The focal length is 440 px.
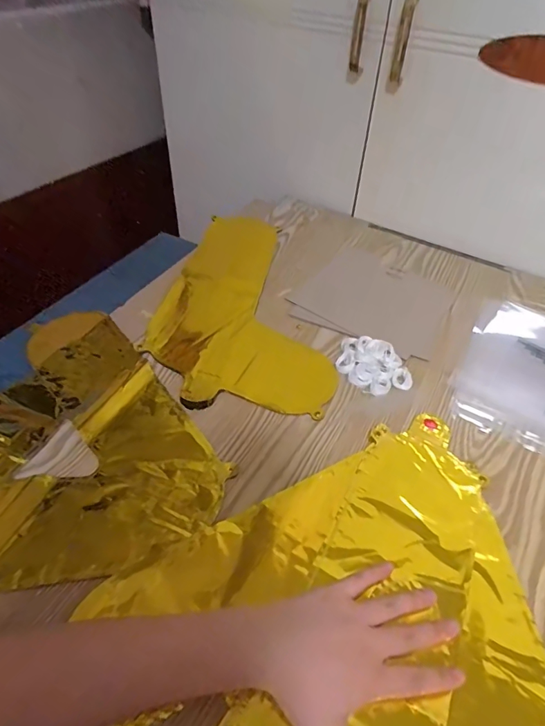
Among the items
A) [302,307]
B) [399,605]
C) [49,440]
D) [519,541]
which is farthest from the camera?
[302,307]

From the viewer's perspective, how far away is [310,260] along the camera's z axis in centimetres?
69.7

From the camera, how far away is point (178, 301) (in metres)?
0.60

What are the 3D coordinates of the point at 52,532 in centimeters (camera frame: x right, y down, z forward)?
(-19.3, 14.8, 38.4)

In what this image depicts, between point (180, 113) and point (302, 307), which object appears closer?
point (302, 307)

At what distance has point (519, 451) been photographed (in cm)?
46.6

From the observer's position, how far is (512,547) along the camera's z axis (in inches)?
15.47

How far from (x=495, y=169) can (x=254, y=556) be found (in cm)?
69.2

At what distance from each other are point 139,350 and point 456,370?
0.39 meters

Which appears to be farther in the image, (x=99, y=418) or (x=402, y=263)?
(x=402, y=263)

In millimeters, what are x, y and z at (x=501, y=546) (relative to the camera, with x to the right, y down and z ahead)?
(203, 163, 389)

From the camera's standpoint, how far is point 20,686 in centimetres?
25.8

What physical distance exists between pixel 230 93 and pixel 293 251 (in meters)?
0.65

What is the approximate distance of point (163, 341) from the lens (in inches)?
21.66

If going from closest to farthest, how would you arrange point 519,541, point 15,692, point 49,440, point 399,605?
point 15,692
point 399,605
point 519,541
point 49,440

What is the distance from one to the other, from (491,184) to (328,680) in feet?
2.42

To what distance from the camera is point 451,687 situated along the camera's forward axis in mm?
314

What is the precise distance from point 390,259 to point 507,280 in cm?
18.3

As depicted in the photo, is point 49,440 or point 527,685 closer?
point 527,685

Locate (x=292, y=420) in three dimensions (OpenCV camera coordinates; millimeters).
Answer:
(22, 63, 481)

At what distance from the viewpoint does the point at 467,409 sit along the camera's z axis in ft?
1.65

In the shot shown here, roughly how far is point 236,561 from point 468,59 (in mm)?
716

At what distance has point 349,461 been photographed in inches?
17.62
